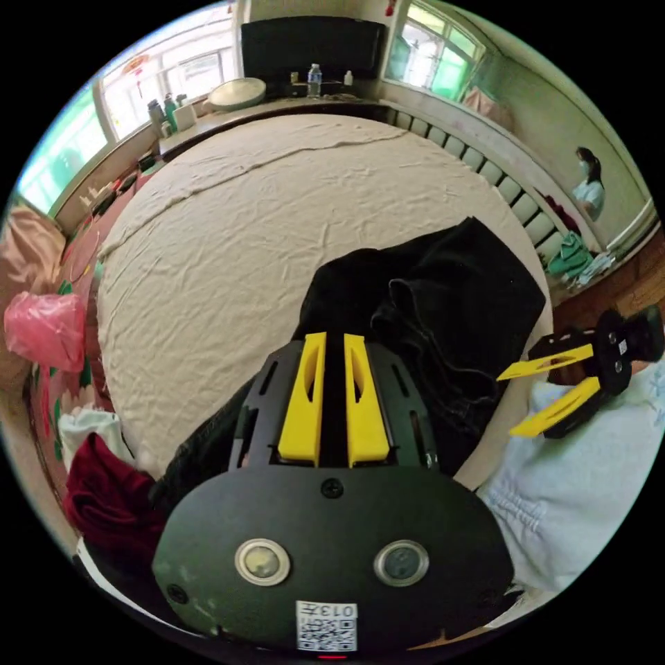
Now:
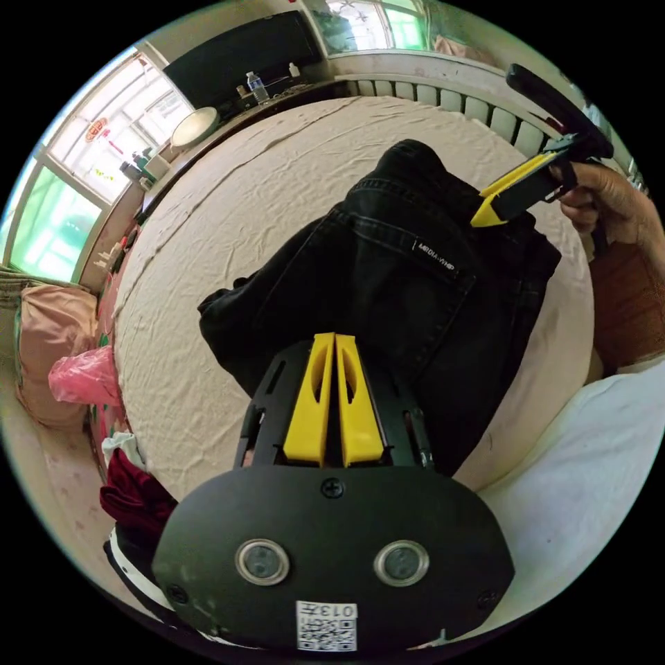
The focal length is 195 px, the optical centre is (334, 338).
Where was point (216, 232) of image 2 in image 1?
[298, 200]
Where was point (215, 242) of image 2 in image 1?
[300, 209]
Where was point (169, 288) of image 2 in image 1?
[223, 234]
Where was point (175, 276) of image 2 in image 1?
[234, 223]
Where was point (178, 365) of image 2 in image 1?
[243, 323]
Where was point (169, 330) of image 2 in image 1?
[224, 279]
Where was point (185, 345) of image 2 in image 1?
[260, 301]
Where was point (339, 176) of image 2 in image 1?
[416, 204]
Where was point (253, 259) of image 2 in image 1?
[356, 241]
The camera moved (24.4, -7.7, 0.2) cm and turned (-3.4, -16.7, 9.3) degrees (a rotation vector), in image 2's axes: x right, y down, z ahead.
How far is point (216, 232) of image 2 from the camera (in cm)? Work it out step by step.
Same point in image 1: (298, 200)
Lens distortion: too large to triangulate
Depth ≈ 35.6 cm
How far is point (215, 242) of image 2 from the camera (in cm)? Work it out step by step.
Same point in image 1: (300, 209)
Lens distortion: too large to triangulate
Depth ≈ 34.7 cm
